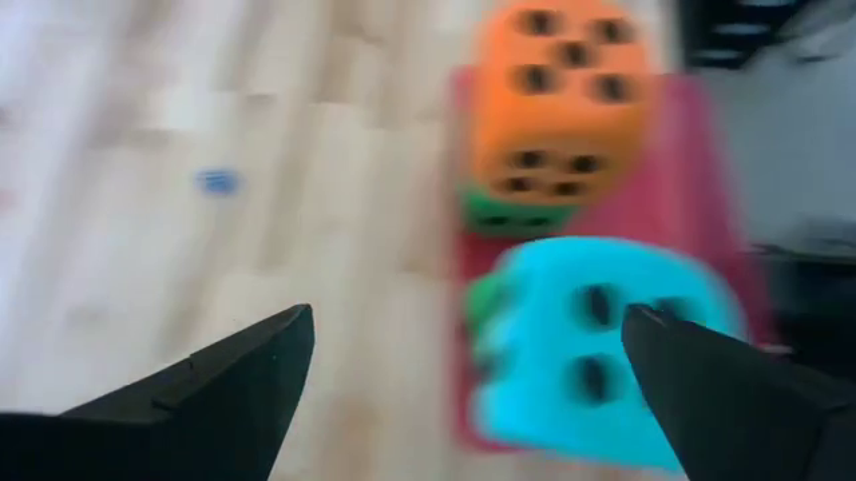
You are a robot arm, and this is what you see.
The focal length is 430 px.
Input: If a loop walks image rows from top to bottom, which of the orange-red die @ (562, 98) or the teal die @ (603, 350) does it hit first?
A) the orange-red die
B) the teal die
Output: A)
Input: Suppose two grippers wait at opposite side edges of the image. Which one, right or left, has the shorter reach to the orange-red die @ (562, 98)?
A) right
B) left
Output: A)
